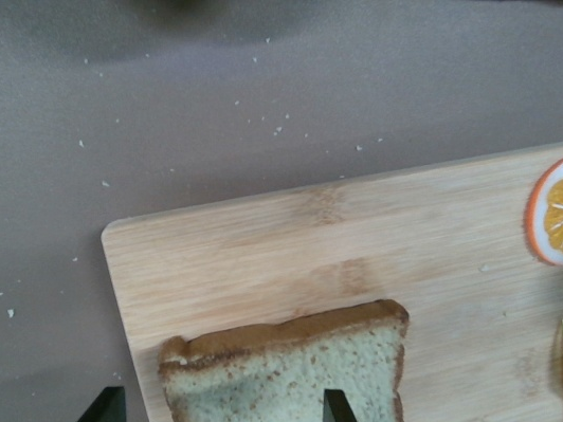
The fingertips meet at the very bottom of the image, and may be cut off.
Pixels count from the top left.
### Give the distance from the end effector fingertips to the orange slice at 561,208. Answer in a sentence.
From the fingertips, the distance to the orange slice at 561,208 comes to 19.1 cm.

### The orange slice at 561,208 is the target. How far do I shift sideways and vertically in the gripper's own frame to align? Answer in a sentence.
It's 16.7 cm to the right and 7.8 cm up in the gripper's frame.

